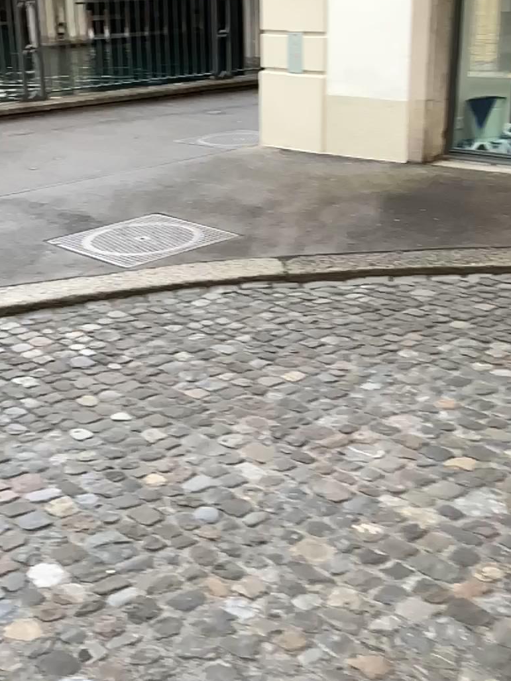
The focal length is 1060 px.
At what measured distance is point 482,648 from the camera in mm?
2352

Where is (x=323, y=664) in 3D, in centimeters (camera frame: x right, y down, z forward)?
(15, 73, 233)

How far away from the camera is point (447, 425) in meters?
3.56

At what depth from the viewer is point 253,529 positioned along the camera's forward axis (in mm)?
2949

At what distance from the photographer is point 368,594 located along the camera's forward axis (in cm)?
260

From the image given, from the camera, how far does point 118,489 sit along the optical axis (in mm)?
3249

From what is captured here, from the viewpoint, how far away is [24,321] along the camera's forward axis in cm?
501

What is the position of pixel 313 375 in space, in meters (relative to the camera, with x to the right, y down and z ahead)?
(0.22, 0.14, 4.08)

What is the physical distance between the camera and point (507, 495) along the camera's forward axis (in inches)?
121

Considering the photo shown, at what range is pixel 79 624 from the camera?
255 cm

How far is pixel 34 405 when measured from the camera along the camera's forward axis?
3.98m
